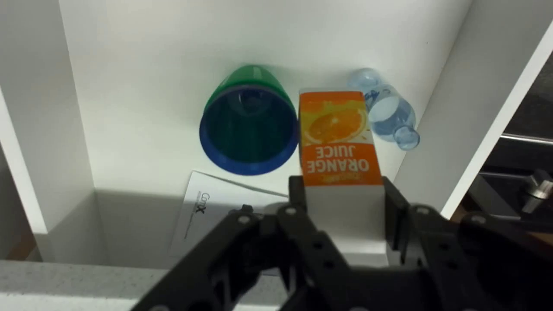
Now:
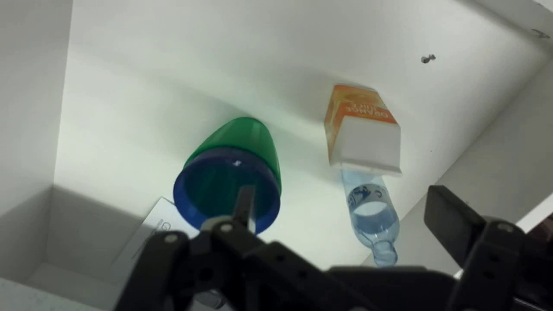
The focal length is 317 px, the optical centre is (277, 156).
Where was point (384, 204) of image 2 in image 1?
[395, 100]
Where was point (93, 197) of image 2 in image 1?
[132, 189]
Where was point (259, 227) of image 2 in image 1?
[286, 153]
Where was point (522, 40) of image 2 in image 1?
out of view
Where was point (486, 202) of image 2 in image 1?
[492, 65]
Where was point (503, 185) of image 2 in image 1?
[504, 41]
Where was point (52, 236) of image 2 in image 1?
[109, 239]
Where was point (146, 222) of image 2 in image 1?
[186, 198]
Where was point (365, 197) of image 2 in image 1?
[375, 98]
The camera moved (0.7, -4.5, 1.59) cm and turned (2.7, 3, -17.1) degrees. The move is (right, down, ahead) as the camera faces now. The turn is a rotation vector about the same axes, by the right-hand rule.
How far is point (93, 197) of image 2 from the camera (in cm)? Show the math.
Match in image 1: (132, 189)
Lens distortion: small
Corrected for the turn = (132, 189) rotated by (-2.7, -3, 17.1) degrees = (106, 157)
Parallax in y = 157 - 197 = -40 px
Pixels from centre = 157 - 156 = 1 px
Depth = (focal length * move down - pixels from centre * move ahead) / parallax = (317 * (-4.5) - 1 * 1.59) / (-40) = (-1426.5 - 1.59) / (-40) = -1428.09 / (-40) = 35.7 cm
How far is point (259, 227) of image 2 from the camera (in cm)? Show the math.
Match in image 1: (286, 153)
Lens distortion: small
Corrected for the turn = (286, 153) rotated by (-2.7, -3, 17.1) degrees = (268, 168)
Parallax in y = 168 - 227 = -59 px
Pixels from centre = 168 - 156 = 12 px
Depth = (focal length * move down - pixels from centre * move ahead) / parallax = (317 * (-4.5) - 12 * 1.59) / (-59) = (-1426.5 - 19.08) / (-59) = -1445.58 / (-59) = 24.5 cm
